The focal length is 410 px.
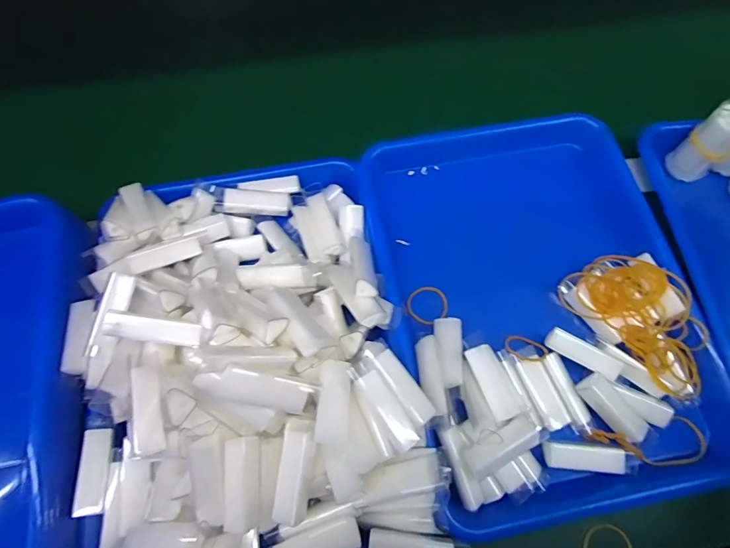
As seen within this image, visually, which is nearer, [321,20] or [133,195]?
[133,195]

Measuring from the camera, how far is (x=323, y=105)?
0.670 m

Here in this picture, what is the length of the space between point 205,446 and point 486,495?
20.1cm

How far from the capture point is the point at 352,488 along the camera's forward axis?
266 mm

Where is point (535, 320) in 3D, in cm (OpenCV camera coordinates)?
(15.2, 4.2, 36.5)

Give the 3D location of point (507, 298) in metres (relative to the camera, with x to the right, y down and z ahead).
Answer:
(0.132, 0.022, 0.378)

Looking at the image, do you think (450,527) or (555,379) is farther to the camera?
(555,379)

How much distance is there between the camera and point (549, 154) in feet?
1.309

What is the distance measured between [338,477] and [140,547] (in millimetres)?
137

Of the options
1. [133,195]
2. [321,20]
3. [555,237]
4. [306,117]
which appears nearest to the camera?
[133,195]

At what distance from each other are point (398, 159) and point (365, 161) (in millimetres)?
36

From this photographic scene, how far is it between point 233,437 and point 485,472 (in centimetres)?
17.5

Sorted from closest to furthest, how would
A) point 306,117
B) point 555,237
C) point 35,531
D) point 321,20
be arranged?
point 35,531, point 555,237, point 321,20, point 306,117

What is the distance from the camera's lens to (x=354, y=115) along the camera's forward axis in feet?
2.314

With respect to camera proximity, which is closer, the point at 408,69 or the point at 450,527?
the point at 450,527

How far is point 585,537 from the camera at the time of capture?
30.4 cm

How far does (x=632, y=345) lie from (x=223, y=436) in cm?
31.3

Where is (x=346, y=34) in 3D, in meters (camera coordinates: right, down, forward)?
(-0.029, -0.367, 0.628)

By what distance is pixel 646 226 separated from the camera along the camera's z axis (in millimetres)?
359

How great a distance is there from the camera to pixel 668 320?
1.087 feet

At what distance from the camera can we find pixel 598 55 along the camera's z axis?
0.654m

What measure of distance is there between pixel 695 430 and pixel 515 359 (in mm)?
149

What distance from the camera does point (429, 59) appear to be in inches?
27.37
